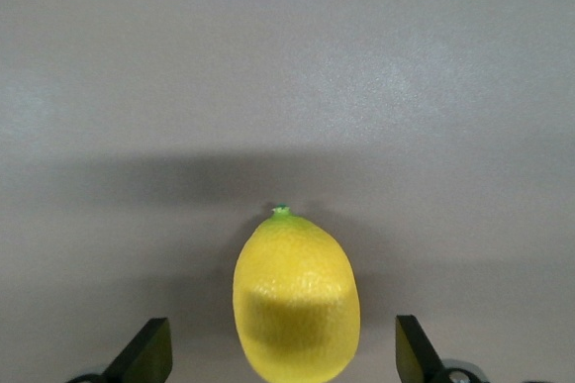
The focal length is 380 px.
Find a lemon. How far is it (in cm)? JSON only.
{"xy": [294, 290], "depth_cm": 16.7}
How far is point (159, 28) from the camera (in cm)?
20.8
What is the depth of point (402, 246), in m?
0.224
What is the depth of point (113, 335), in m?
0.233
